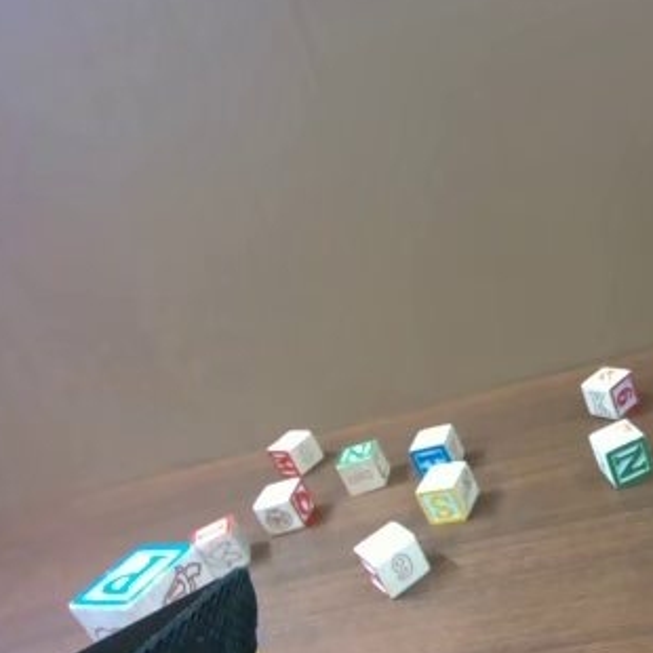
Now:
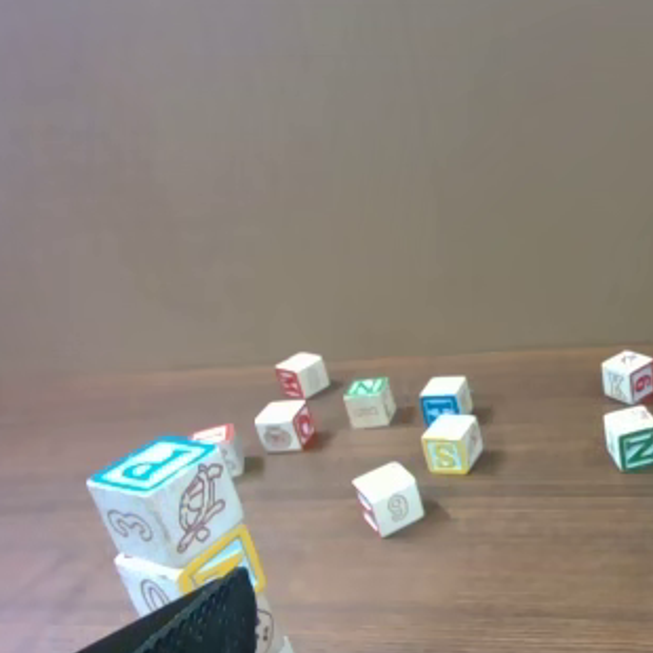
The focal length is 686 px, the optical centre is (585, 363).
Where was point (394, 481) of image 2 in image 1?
[395, 541]
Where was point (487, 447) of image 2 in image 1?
[483, 489]
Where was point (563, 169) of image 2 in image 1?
[509, 203]
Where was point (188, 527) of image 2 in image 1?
hidden
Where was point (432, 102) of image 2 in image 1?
[370, 163]
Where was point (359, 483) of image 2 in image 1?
[360, 550]
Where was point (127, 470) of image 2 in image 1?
[106, 586]
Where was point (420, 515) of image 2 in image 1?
[426, 569]
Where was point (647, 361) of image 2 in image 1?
[625, 373]
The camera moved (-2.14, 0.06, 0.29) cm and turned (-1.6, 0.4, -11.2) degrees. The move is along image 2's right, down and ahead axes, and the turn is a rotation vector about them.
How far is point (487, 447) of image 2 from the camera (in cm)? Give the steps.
Match in image 1: (483, 489)
Lens distortion: small
Without the rotation = (483, 489) rotated by (1.6, -0.4, 11.2) degrees = (458, 447)
Shift in x = 458 - 487 = -29 px
Pixels from centre = 458 - 585 = -127 px
Depth = (focal length * move right - pixels from centre * move ahead) / shift = (686 * (-2.14) - (-127) * 0.29) / (-29) = (-1468.04 - (-36.83)) / (-29) = -1431.21 / (-29) = 49.4 cm
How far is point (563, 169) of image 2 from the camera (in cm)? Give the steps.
Match in image 1: (509, 203)
Lens distortion: small
Without the rotation = (509, 203) rotated by (1.6, -0.4, 11.2) degrees = (538, 170)
Shift in x = 538 - 563 = -25 px
Pixels from centre = 538 - 585 = -47 px
Depth = (focal length * move right - pixels from centre * move ahead) / shift = (686 * (-2.14) - (-47) * 0.29) / (-25) = (-1468.04 - (-13.63)) / (-25) = -1454.41 / (-25) = 58.2 cm
